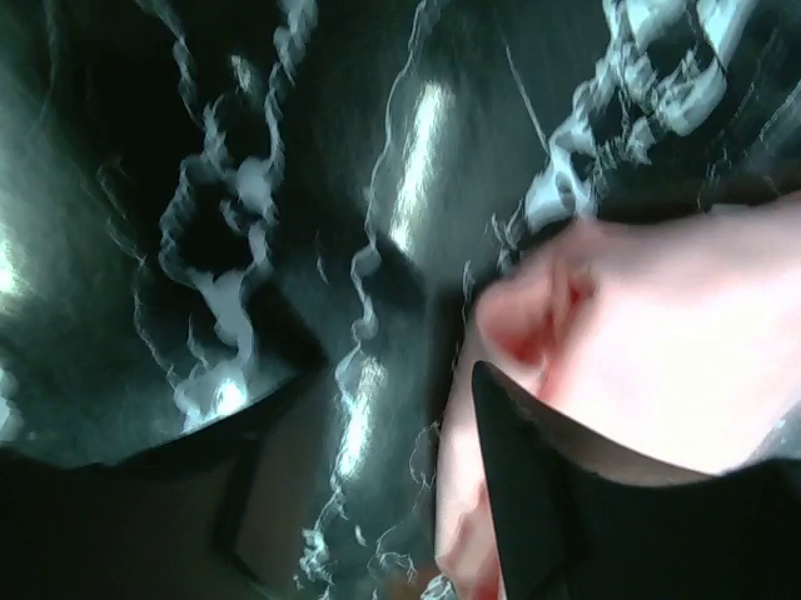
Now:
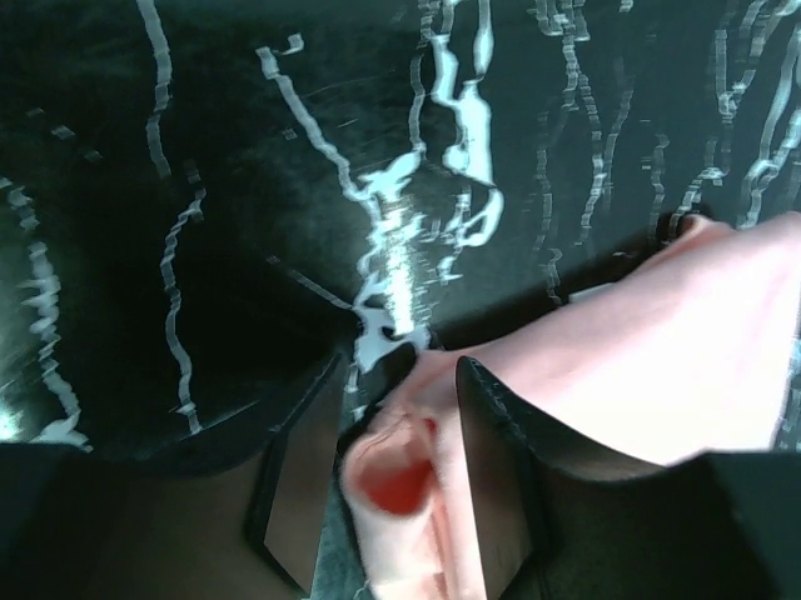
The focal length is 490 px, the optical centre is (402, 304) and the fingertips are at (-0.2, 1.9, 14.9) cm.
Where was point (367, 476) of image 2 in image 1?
[497, 327]
